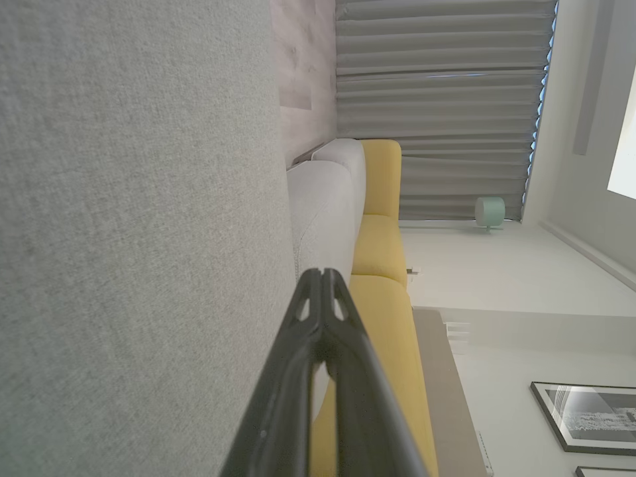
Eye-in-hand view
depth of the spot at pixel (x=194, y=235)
Approx. 0.20 metres.
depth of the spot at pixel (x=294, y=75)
Approx. 1.81 metres.
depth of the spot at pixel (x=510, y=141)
Approx. 3.31 metres.
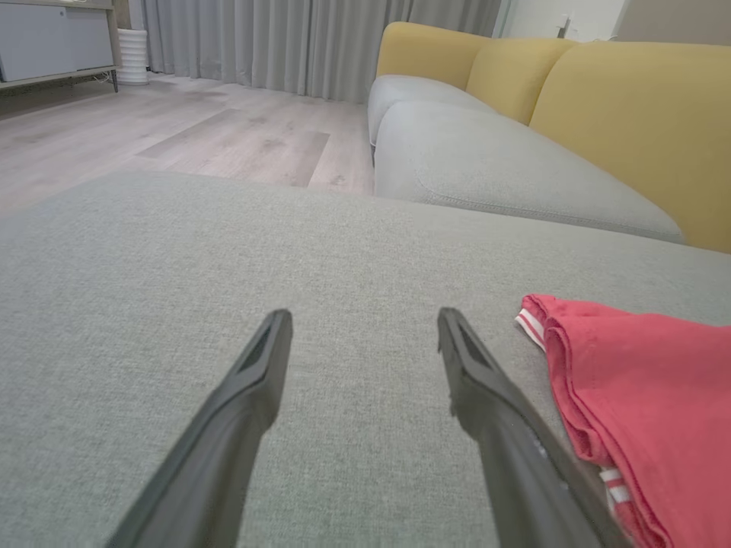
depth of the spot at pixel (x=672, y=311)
Approx. 0.31 metres.
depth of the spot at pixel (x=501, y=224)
Approx. 0.44 metres.
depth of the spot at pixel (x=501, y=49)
Approx. 2.02 metres.
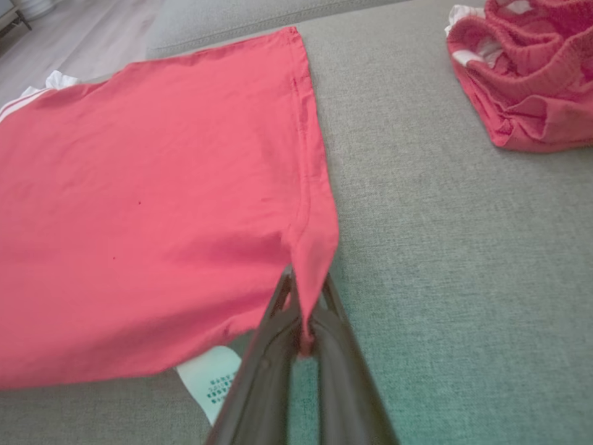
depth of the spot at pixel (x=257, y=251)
Approx. 0.16 metres.
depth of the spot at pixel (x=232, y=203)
Approx. 0.18 metres.
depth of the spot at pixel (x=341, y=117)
Approx. 0.22 metres.
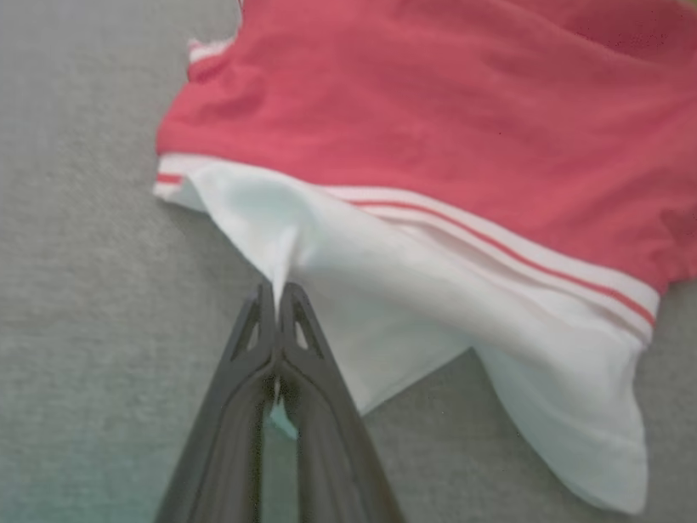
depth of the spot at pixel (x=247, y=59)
Approx. 0.15 metres.
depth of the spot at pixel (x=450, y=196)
Approx. 0.15 metres.
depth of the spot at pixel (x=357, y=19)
Approx. 0.15 metres.
